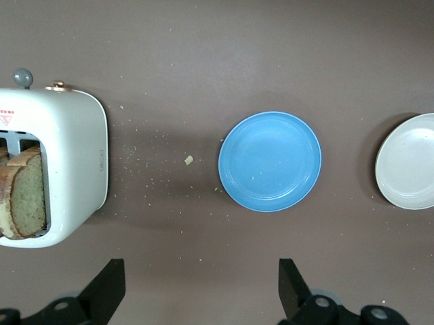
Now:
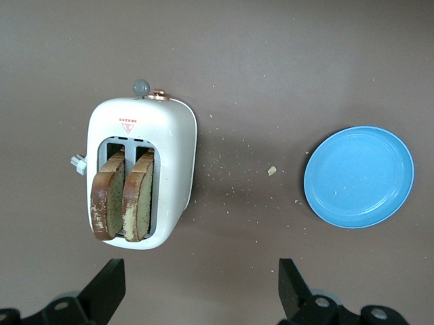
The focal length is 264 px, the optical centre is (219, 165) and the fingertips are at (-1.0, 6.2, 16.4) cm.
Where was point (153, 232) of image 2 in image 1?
[49, 228]
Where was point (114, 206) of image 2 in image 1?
out of view
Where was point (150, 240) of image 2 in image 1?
[46, 236]
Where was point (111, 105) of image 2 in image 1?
out of view
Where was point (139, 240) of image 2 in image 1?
[24, 237]
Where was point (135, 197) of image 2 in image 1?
[6, 191]
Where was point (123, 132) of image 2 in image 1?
[1, 124]
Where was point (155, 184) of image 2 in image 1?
[45, 178]
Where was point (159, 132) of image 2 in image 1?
[42, 123]
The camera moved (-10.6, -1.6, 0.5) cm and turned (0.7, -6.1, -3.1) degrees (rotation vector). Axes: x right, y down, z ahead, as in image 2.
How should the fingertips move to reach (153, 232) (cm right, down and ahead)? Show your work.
Match in image 1: (49, 228)
Lens distortion: small
Without the rotation = (49, 228) rotated by (-0.7, 6.1, 3.1) degrees = (83, 220)
Disparity in x = 83 - 153 = -70 px
Pixels from centre = 83 - 219 = -136 px
Depth = (focal length * move right - pixels from centre * move ahead) / disparity = (264 * (-10.6) - (-136) * 0.5) / (-70) = (-2798.4 - (-68)) / (-70) = -2730.4 / (-70) = 39.0 cm
Right of the camera = (x - centre x) * depth / focal length = (153 - 219) * 39.0 / 264 = -9.8 cm
Down from the camera = (y - centre y) * depth / focal length = (232 - 165) * 39.0 / 264 = 9.9 cm
From the fingertips = (right, down, depth) - fingertips = (-9.8, 9.9, 39.0) - (-1.0, 6.2, 16.4) = (-8.8, 3.7, 22.6) cm
Would closing now pinch that exact spot? no
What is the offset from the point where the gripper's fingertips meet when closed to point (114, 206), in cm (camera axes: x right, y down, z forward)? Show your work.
Match in image 1: out of view, so can't triangulate
Depth by eye ≈ 34.6 cm
Right of the camera = (x - centre x) * depth / focal length = (114 - 219) * 34.6 / 264 = -13.8 cm
Down from the camera = (y - centre y) * depth / focal length = (206 - 165) * 34.6 / 264 = 5.4 cm
From the fingertips = (right, down, depth) - fingertips = (-13.8, 5.4, 34.6) - (-1.0, 6.2, 16.4) = (-12.8, -0.8, 18.2) cm
Would closing now pinch that exact spot? no
